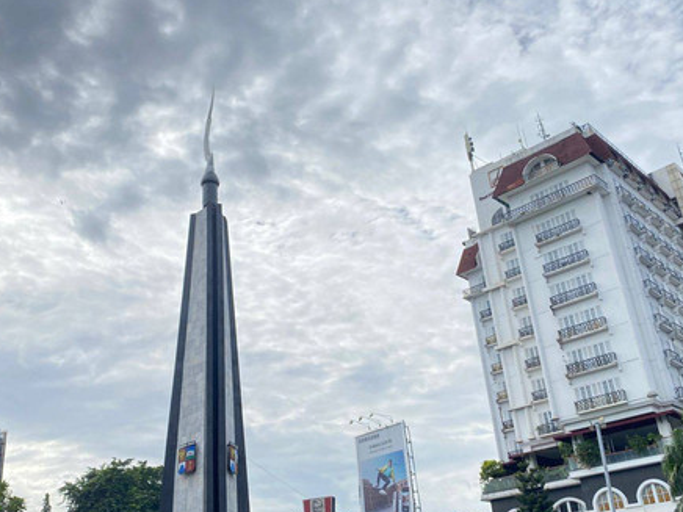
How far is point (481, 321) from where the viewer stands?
70030 millimetres

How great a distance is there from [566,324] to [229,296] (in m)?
26.9

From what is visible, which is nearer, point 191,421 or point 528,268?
point 191,421

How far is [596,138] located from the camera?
205 ft

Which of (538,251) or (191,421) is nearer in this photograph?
(191,421)

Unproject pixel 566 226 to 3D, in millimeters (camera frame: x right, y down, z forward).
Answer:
(18483, -2493, 60799)

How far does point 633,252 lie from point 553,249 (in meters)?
6.05

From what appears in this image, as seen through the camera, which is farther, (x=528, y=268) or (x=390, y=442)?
(x=528, y=268)

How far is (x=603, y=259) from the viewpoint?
57931 millimetres

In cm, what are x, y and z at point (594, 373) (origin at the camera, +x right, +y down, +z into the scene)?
(1891, 879, 5582)

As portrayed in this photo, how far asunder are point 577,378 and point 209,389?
2793 centimetres

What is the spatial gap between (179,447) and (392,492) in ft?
50.0

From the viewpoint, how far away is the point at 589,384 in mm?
55856

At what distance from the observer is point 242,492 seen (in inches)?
1973

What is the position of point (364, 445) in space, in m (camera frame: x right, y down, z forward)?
(1.61, 14.05, 54.05)

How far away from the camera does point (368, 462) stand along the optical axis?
53293mm

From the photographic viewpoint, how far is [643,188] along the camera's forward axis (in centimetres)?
6950

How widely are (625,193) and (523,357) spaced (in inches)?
647

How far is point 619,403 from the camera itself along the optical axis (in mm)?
53017

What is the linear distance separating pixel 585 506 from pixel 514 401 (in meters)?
11.3

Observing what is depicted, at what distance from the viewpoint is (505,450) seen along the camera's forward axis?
63954 mm
